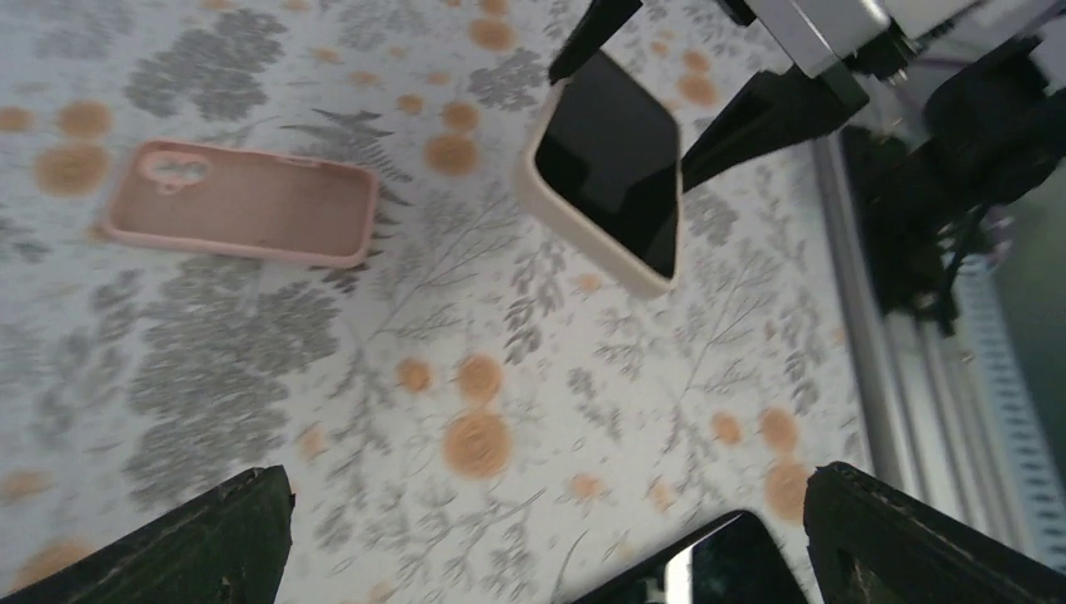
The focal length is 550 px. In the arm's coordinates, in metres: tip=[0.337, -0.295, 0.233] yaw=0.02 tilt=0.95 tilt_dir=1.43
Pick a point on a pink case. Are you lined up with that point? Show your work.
Pink case: at (234, 201)
Where the gripper would land if it went straight down: (459, 563)
Gap right in the picture ≈ -0.158 m
Gap up in the picture ≈ 0.207 m
Picture right, in the arm's axes = (cos(yaw), sin(yaw)) = (cos(0.02), sin(0.02)) = (1.000, 0.020)
Picture up, in the arm's axes = (-sin(yaw), cos(yaw)) = (-0.020, 1.000)
Move = gap right × picture right + gap up × picture up = -0.158 × (1.000, 0.020) + 0.207 × (-0.020, 1.000) = (-0.162, 0.204) m
Goal = tip + move = (0.337, -0.295) + (-0.162, 0.204) = (0.175, -0.091) m
Length of the move = √((-0.162)² + 0.204²) = 0.260 m
Lined up (within 0.02 m)? 0.260 ≥ 0.02, so no
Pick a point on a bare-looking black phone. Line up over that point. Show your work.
Bare-looking black phone: at (723, 566)
Where the gripper would land if it went straight down: (459, 563)
Gap right in the picture ≈ 0.148 m
Gap up in the picture ≈ -0.001 m
Picture right, in the arm's axes = (cos(yaw), sin(yaw)) = (cos(0.02), sin(0.02)) = (1.000, 0.020)
Picture up, in the arm's axes = (-sin(yaw), cos(yaw)) = (-0.020, 1.000)
Move = gap right × picture right + gap up × picture up = 0.148 × (1.000, 0.020) + (-0.001) × (-0.020, 1.000) = (0.148, 0.002) m
Goal = tip + move = (0.337, -0.295) + (0.148, 0.002) = (0.485, -0.293) m
Length of the move = √(0.148² + 0.002²) = 0.148 m
Lined up to begin with (within 0.02 m)? 0.148 ≥ 0.02, so no
